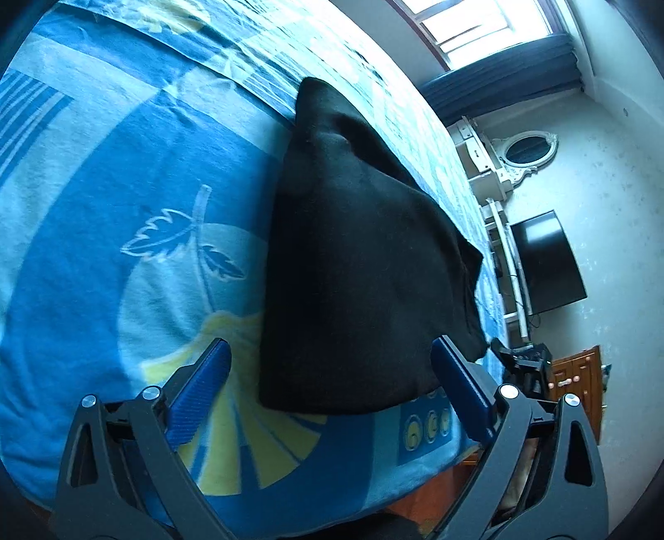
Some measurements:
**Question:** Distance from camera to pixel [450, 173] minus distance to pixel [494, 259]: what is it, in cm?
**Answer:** Around -105.7 cm.

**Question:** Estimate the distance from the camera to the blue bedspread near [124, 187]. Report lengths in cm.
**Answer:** Around 8.7 cm.

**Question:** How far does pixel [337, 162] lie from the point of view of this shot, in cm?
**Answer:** Around 15.0 cm.

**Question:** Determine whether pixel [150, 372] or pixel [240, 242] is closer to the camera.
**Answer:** Pixel [150, 372].

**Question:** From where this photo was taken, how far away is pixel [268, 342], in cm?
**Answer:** Around 11.7 cm.

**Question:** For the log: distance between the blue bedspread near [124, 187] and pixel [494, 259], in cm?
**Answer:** Around 230.3 cm.

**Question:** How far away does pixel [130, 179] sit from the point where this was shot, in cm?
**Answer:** Around 9.0 cm.

